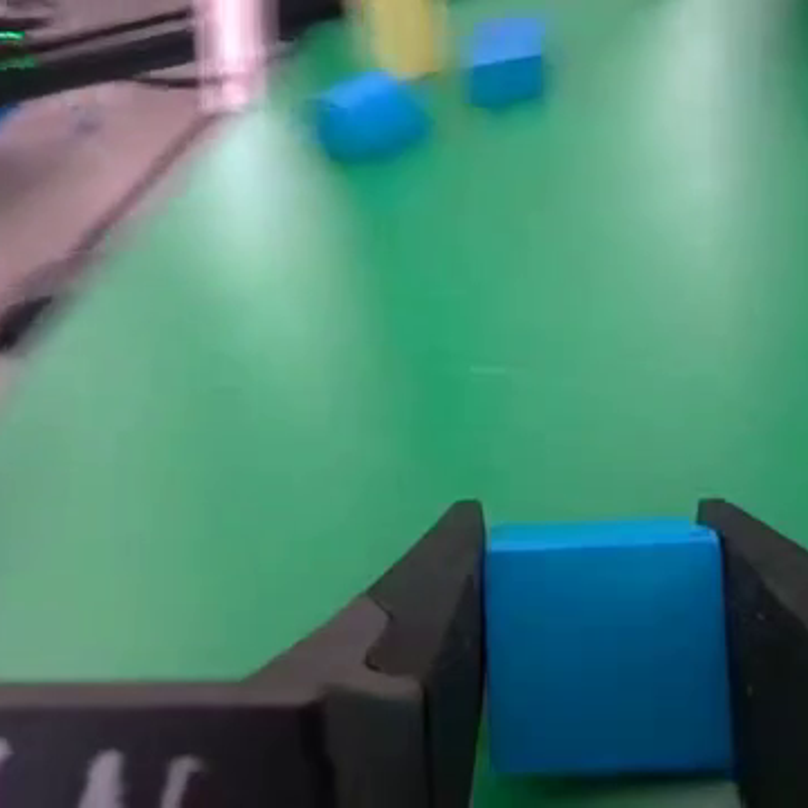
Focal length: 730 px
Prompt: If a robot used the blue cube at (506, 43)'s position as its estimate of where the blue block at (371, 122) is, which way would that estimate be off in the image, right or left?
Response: right

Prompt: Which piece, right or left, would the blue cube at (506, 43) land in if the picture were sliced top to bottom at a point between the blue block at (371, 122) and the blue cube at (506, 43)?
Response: right

